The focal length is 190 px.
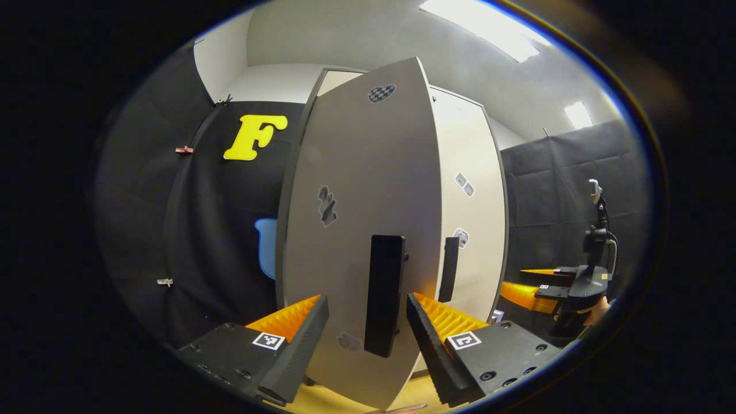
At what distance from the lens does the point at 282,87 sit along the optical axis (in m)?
0.892

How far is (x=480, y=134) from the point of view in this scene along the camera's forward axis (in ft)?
1.319

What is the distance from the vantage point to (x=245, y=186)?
0.704 m

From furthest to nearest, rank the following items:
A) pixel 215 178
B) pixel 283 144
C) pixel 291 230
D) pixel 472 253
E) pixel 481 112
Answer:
pixel 283 144 > pixel 215 178 > pixel 481 112 > pixel 472 253 > pixel 291 230

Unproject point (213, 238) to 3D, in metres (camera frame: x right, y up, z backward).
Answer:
(-0.695, -0.147, -0.607)

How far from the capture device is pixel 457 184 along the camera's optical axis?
34.6cm

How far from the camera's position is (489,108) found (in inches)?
56.19

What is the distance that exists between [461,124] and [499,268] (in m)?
0.435

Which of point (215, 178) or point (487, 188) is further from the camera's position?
point (215, 178)

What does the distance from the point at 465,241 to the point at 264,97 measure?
52.64 inches

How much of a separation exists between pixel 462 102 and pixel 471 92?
1611 millimetres

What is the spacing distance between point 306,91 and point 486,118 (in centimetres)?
110.9

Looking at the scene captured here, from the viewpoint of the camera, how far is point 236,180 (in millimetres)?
686

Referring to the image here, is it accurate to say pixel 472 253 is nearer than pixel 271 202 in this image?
Yes

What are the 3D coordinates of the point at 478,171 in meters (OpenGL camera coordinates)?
(0.266, 0.105, -0.372)

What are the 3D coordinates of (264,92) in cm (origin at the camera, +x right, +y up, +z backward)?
(-68.3, 89.3, -84.5)

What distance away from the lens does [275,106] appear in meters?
0.803

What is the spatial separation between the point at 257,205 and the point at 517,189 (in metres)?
1.464

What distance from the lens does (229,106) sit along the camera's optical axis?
26.52 inches

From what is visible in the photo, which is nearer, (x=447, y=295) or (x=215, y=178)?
(x=447, y=295)

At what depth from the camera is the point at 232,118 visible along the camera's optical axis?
2.231 ft

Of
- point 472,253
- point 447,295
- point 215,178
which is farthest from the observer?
point 215,178

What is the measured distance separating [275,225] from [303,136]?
54.9cm
